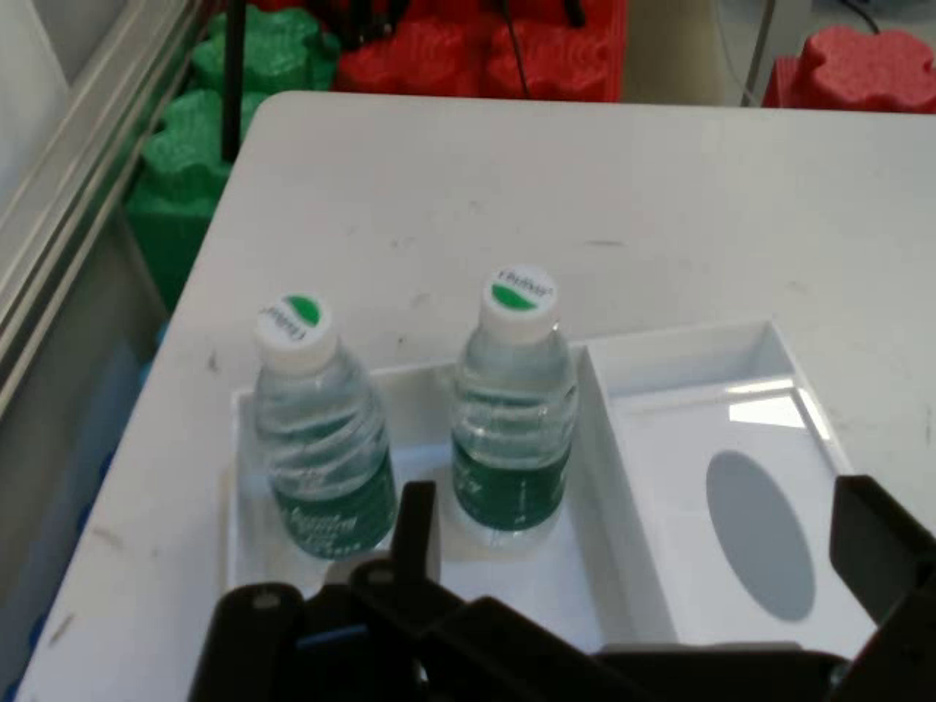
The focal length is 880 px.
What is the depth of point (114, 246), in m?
0.947
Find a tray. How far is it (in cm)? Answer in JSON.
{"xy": [691, 534], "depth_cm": 41.3}
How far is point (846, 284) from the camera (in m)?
0.611
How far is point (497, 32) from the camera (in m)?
0.900
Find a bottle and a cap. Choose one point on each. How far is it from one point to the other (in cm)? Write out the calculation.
Bottle: at (323, 445), depth ~ 38.4 cm
Cap: at (297, 335), depth ~ 34.5 cm
Offset in the image plane ~ 4.7 cm
Depth offset = 38.4 - 34.5 = 3.9 cm
Total distance = sqrt(offset in the image plane**2 + depth offset**2) = sqrt(4.7**2 + 3.9**2) = 6.1 cm
